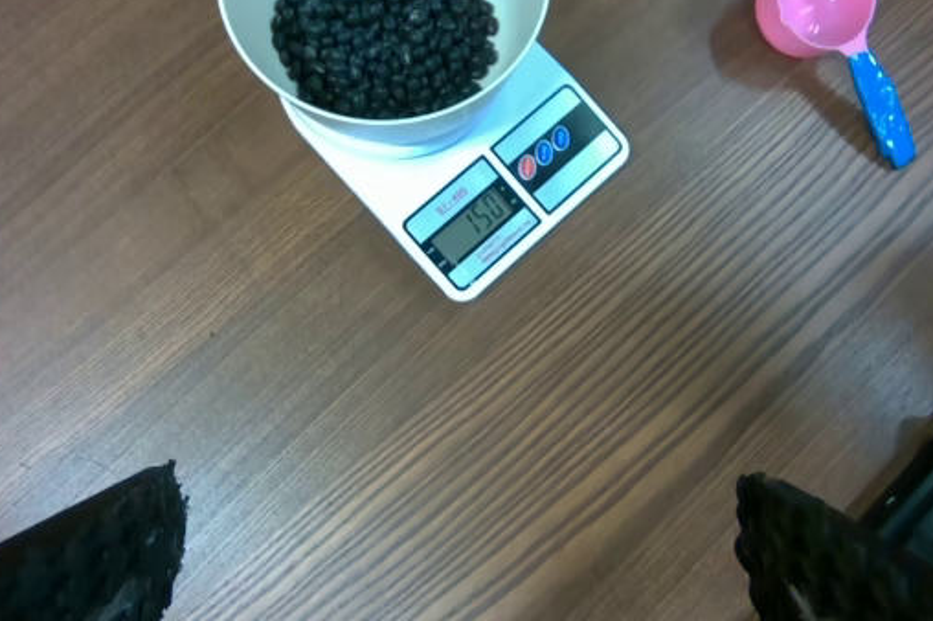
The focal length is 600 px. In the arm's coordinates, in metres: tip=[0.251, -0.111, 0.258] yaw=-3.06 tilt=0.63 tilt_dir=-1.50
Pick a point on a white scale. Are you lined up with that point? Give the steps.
White scale: pixel (469, 201)
Spot straight below the gripper: (468, 422)
Gap right in the picture: about 0.000 m
Gap up in the picture: about 0.132 m
Picture right, in the arm's axes = (cos(yaw), sin(yaw)) = (cos(-3.06), sin(-3.06)) = (-0.997, -0.082)
Picture up, in the arm's axes = (-sin(yaw), cos(yaw)) = (0.082, -0.997)
Move = gap right * picture right + gap up * picture up = 0.000 * (-0.997, -0.082) + 0.132 * (0.082, -0.997) = (0.011, -0.132) m
Target = tip + move = (0.251, -0.111) + (0.011, -0.132) = (0.262, -0.243) m
Length of the move = sqrt(0.011^2 + (-0.132)^2) = 0.132 m
Lined up (within 0.02 m)? 0.132 >= 0.02, so no
